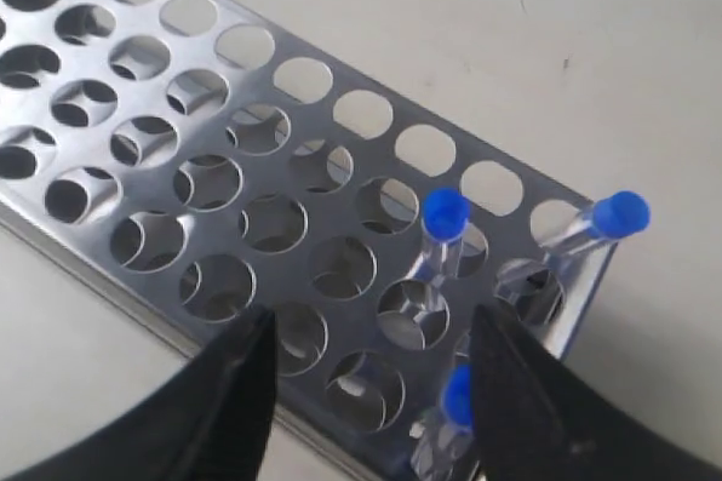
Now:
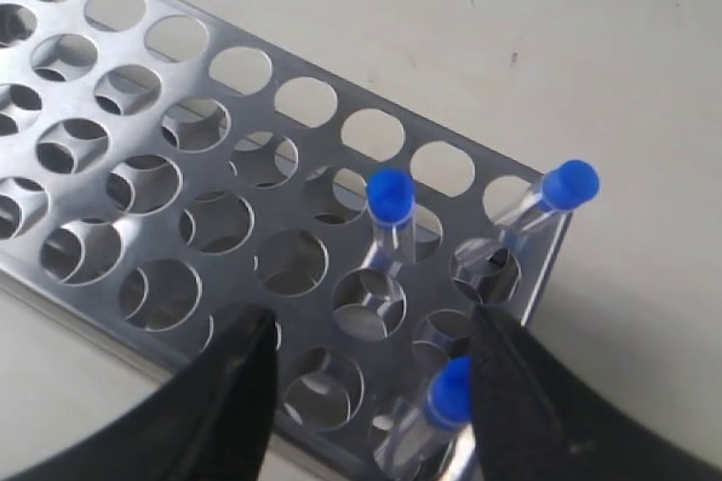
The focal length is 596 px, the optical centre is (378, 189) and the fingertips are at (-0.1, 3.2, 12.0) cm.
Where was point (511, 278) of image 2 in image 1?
[550, 298]
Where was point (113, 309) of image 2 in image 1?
[173, 298]
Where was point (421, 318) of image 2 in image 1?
[463, 331]
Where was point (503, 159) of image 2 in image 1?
[553, 184]
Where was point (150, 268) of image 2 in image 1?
[208, 261]
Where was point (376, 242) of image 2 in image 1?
[422, 255]
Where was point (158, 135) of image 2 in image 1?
[222, 136]
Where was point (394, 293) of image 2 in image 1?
[431, 303]
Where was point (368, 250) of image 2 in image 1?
[415, 261]
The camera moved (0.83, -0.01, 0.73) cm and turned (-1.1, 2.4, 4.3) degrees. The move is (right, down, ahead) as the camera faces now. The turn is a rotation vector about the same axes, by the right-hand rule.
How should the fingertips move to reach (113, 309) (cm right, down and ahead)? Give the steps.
In image 1: (173, 298)
Lens distortion: small
Without the rotation = (173, 298) rotated by (1.1, -2.4, -4.3) degrees = (154, 304)
Parallax in x = 154 − 113 = 41 px
Pixels from centre = 154 − 378 = -224 px
Depth = (focal length × move right − pixels from centre × move ahead) ÷ parallax = (596 × 0.83 − (-224) × 0.73) ÷ 41 = (494.68 − (-163.52)) ÷ 41 = 658.2 ÷ 41 = 16.1 cm
Right of the camera = (x − centre x) × depth ÷ focal length = (113 − 378) × 16.1 ÷ 596 = -7.2 cm
Down from the camera = (y − centre y) × depth ÷ focal length = (309 − 189) × 16.1 ÷ 596 = 3.2 cm
From the fingertips = (right, down, depth) − fingertips = (-7.2, 3.2, 16.1) − (-0.1, 3.2, 12.0) = (-7.1, 0.0, 4.1) cm
Between the fingers? no
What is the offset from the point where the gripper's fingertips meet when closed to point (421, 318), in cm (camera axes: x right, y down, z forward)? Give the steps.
In image 1: (463, 331)
Lens distortion: small
Without the rotation = (463, 331) rotated by (1.1, -2.4, -4.3) degrees = (447, 312)
Parallax in x = 447 − 421 = 26 px
Pixels from centre = 447 − 378 = 69 px
Depth = (focal length × move right − pixels from centre × move ahead) ÷ parallax = (596 × 0.83 − 69 × 0.73) ÷ 26 = (494.68 − 50.37) ÷ 26 = 444.31 ÷ 26 = 17.1 cm
Right of the camera = (x − centre x) × depth ÷ focal length = (421 − 378) × 17.1 ÷ 596 = 1.2 cm
Down from the camera = (y − centre y) × depth ÷ focal length = (318 − 189) × 17.1 ÷ 596 = 3.7 cm
From the fingertips = (right, down, depth) − fingertips = (1.2, 3.7, 17.1) − (-0.1, 3.2, 12.0) = (1.3, 0.5, 5.1) cm
Between the fingers? no
